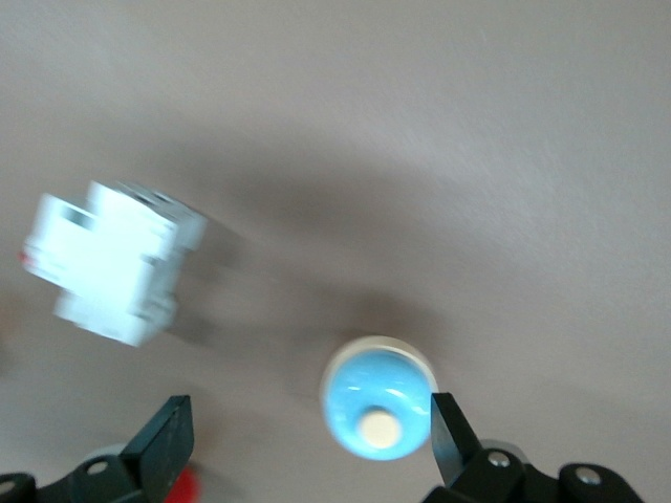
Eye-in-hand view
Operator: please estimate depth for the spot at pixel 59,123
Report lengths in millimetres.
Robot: 233 millimetres or so.
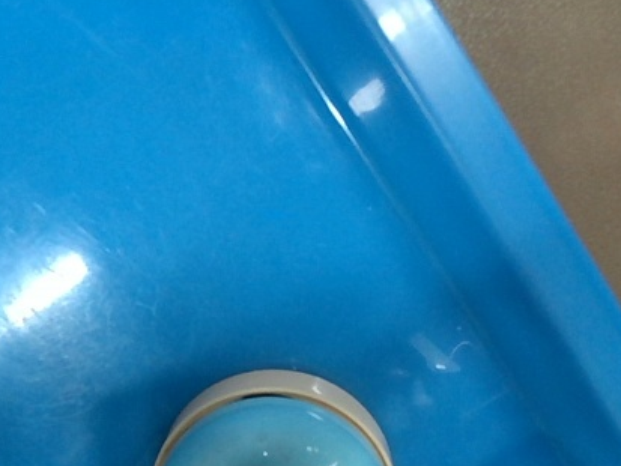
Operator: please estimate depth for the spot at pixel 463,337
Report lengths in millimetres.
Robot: 153 millimetres or so.
